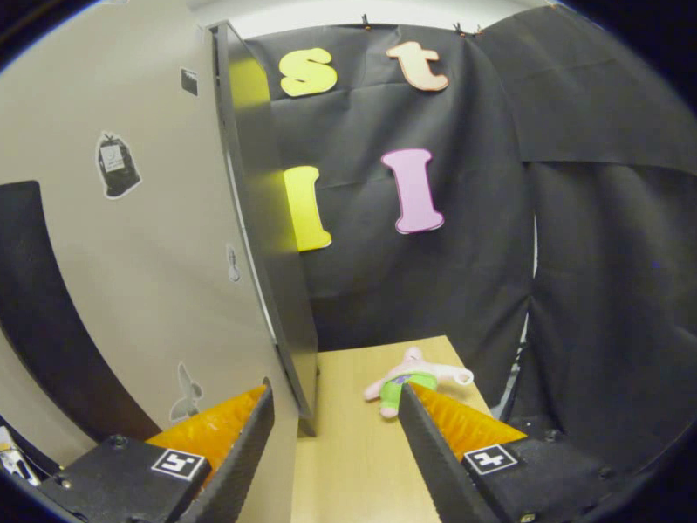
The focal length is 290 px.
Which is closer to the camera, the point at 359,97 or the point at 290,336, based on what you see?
the point at 290,336

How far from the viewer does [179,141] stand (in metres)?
0.206

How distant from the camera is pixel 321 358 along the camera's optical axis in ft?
2.817

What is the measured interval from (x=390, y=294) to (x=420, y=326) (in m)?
0.168

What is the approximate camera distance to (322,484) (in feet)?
1.192

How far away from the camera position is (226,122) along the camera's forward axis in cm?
31.9

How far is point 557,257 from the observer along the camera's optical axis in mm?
697

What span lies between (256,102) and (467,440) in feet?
2.057

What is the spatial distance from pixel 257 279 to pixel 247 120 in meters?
0.293

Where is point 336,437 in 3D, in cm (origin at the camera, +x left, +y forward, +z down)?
(1.9, 49.5, 43.0)

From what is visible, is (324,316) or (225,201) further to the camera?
(324,316)

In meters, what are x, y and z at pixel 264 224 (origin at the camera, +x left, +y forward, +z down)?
(0.128, 0.417, -0.066)

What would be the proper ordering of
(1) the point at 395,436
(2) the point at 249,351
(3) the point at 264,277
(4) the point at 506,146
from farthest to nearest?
(4) the point at 506,146 → (1) the point at 395,436 → (3) the point at 264,277 → (2) the point at 249,351

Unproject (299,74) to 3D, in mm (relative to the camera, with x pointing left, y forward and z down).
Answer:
(163, 821, -803)

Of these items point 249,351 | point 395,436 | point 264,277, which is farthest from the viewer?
point 395,436

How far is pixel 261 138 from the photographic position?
0.469 metres

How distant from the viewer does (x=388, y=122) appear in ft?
2.783

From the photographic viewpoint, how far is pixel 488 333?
0.892 m

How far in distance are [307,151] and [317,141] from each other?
53mm

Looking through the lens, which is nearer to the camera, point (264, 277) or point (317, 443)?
point (264, 277)

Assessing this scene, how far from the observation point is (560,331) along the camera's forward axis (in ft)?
2.242

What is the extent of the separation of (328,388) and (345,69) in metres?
1.224

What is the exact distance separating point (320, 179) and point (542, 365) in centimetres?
106.6
